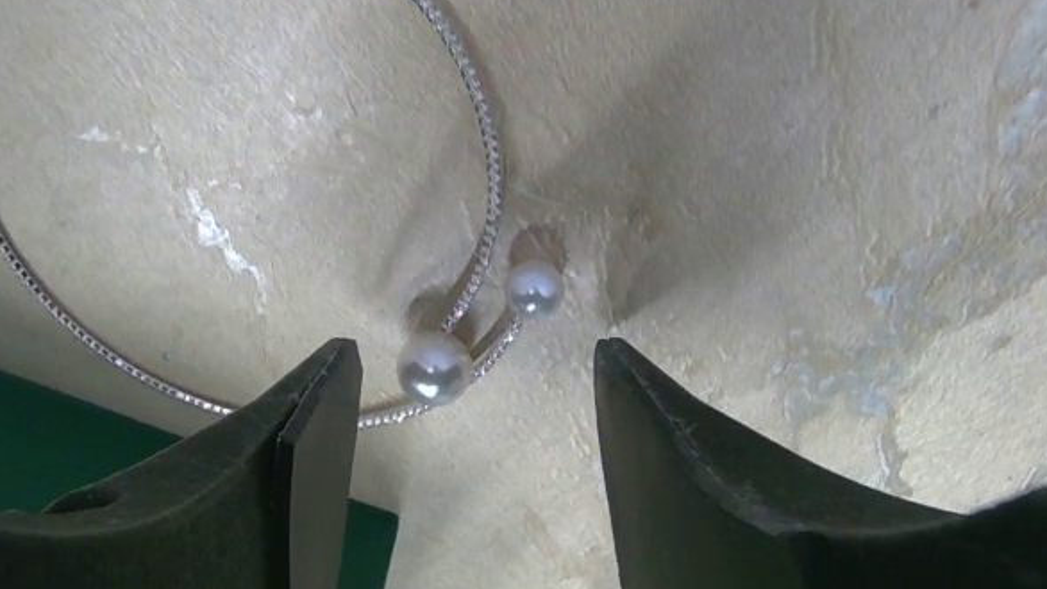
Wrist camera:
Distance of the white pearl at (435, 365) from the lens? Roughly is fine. 6 inches
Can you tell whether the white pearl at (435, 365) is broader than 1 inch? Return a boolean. false
